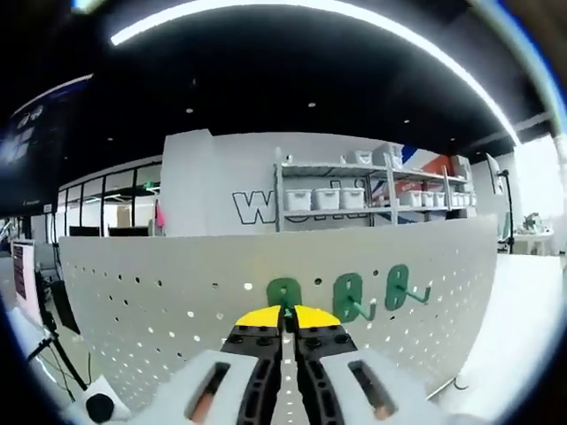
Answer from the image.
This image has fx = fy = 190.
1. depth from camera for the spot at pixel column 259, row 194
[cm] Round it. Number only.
266
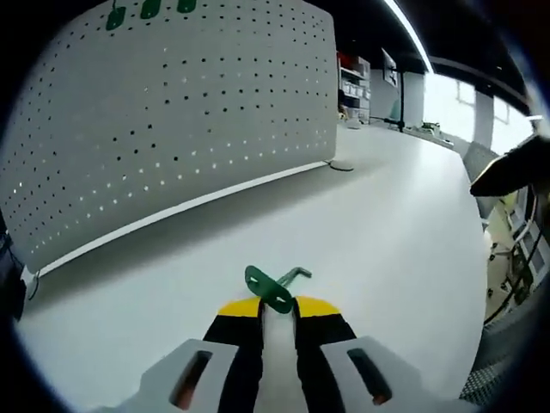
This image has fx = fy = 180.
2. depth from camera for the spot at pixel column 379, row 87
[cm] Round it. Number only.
355
